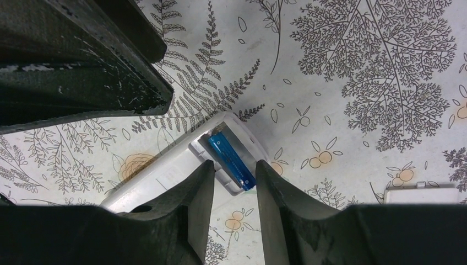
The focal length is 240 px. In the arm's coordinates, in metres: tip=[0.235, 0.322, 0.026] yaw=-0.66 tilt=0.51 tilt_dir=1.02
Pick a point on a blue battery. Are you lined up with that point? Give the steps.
Blue battery: pixel (219, 143)
Spot straight below the gripper: (235, 160)
Error right in the image ≈ -0.009 m
Error up in the image ≈ 0.012 m
Image right, in the arm's axes = (cos(yaw), sin(yaw)) = (cos(-0.66), sin(-0.66)) = (0.790, -0.613)
Image up, in the arm's axes = (-sin(yaw), cos(yaw)) = (0.613, 0.790)
Move = error right × image right + error up × image up = -0.009 × (0.790, -0.613) + 0.012 × (0.613, 0.790) = (0.000, 0.015) m
Goal = tip + move = (0.235, 0.322) + (0.000, 0.015) = (0.235, 0.337) m
Distance to move = √(0.000² + 0.015²) = 0.015 m
Lined up (within 0.02 m)? 0.015 < 0.02, so yes
